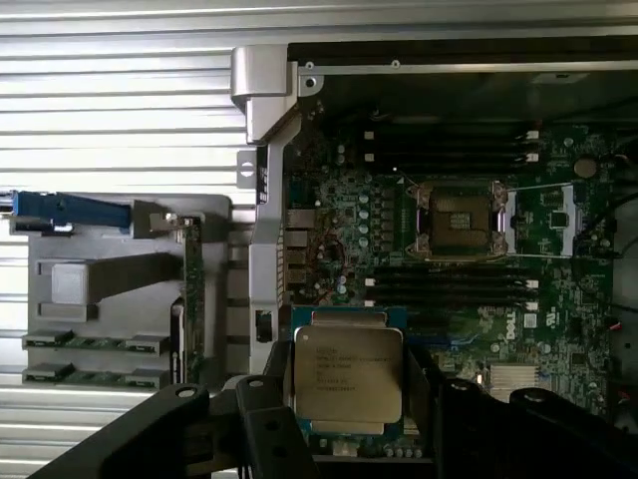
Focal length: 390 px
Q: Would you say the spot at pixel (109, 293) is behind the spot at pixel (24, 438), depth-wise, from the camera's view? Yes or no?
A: No.
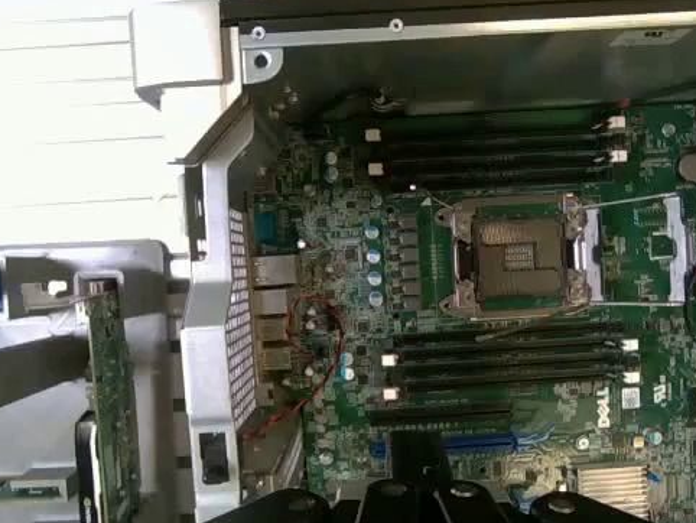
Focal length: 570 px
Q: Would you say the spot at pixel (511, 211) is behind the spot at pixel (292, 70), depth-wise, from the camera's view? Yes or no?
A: Yes.
